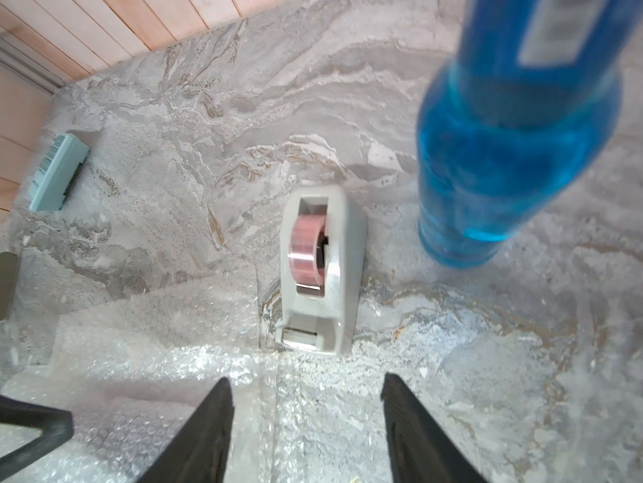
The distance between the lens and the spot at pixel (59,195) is 16 inches.
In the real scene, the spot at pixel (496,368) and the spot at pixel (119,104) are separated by 24 inches, point to point.
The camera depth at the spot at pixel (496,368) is 7 inches.
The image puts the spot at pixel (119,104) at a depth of 17 inches.
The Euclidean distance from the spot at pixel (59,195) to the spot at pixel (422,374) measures 22 inches.
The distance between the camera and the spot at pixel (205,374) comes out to 10 inches.
